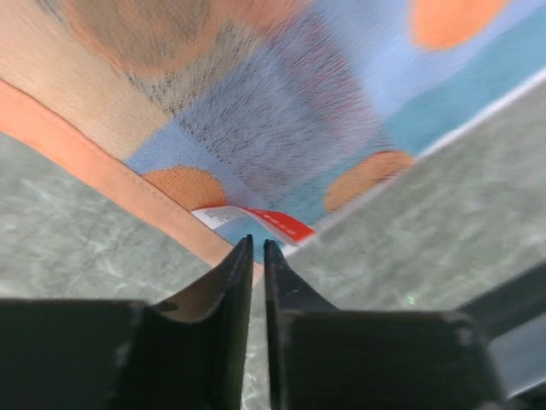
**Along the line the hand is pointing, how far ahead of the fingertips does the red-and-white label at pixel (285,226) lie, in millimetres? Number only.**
18

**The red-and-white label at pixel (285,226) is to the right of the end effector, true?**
Yes

